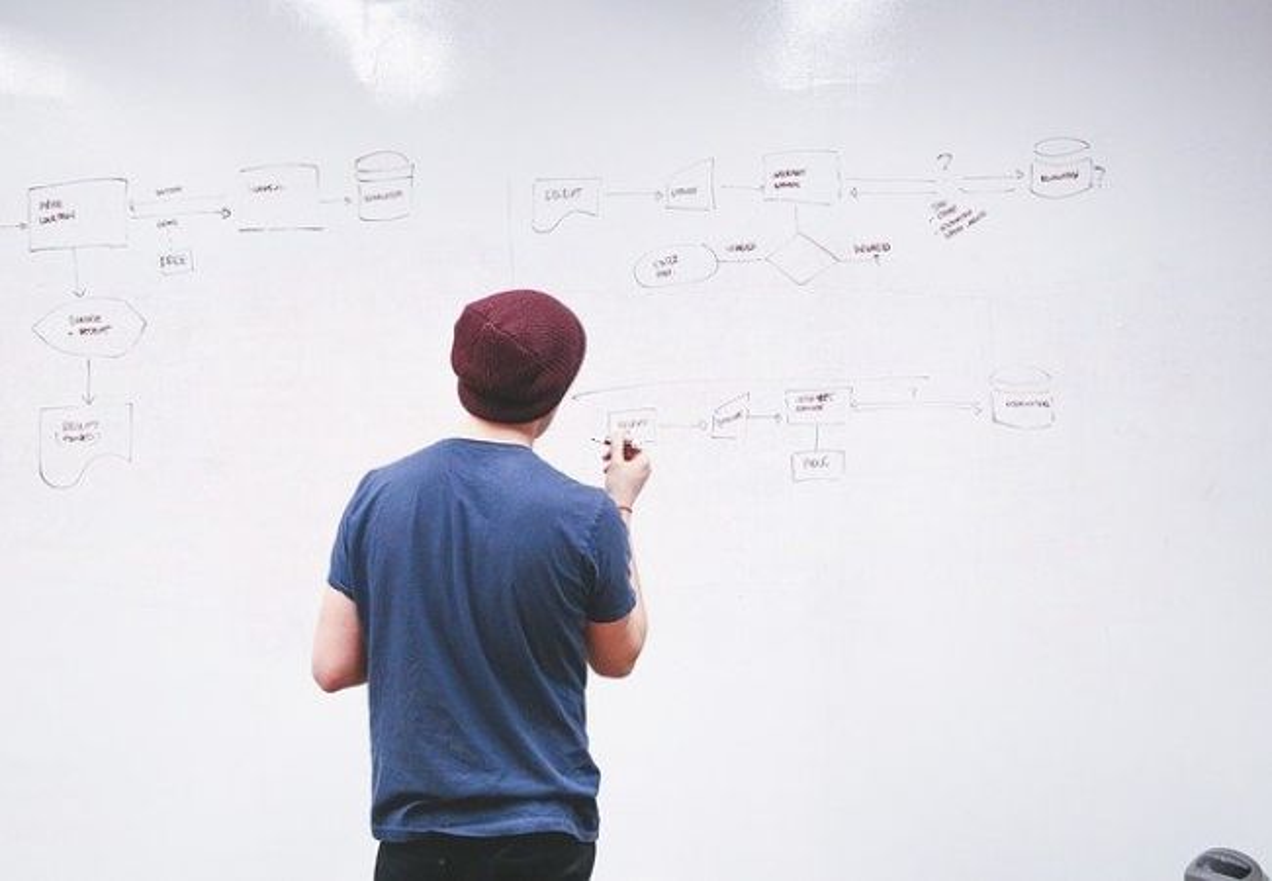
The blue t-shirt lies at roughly 236 centimetres from the camera.
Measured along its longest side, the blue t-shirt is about 67 centimetres.
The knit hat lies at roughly 237 centimetres from the camera.
